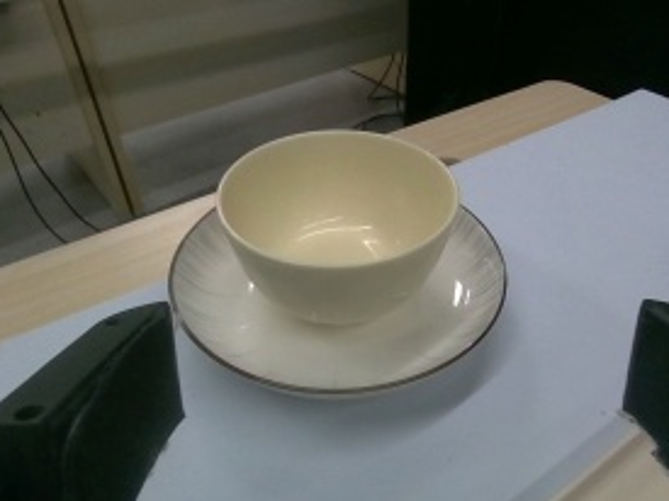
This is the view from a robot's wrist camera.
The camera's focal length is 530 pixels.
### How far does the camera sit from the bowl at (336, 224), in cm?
33.9 cm

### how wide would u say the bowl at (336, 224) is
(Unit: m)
0.119 m

